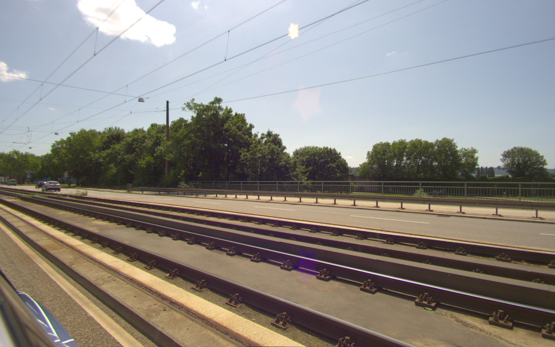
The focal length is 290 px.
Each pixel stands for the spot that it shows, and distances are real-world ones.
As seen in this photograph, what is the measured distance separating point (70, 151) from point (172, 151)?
51500mm

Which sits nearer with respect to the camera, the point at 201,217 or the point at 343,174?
the point at 201,217

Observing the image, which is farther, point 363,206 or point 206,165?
point 206,165

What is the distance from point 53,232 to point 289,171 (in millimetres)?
25060

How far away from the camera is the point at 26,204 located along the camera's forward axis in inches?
778

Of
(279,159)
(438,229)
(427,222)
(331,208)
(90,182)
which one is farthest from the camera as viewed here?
(90,182)

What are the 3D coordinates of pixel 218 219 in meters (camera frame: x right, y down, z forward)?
(-2.10, 1.74, 11.07)

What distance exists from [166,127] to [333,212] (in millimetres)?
32120

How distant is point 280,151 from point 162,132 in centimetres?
2461

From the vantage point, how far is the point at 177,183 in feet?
124

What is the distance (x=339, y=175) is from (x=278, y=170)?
136 feet

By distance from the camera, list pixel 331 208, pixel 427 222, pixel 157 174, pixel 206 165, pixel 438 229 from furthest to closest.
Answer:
pixel 157 174
pixel 206 165
pixel 331 208
pixel 427 222
pixel 438 229

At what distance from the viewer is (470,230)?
8.88 metres

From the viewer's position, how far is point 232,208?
1633cm

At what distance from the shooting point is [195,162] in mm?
42582

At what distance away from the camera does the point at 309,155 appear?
72.4 m

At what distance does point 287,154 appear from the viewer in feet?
107

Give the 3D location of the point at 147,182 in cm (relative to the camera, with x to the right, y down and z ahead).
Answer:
(-1839, 137, 4228)

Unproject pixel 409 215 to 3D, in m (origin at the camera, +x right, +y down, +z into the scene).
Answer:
(6.31, 1.94, 13.36)

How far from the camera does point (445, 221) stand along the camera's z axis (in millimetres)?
11503

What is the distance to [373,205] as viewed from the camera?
58.4ft

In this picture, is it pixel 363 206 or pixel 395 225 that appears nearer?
pixel 395 225

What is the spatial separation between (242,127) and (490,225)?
3050cm
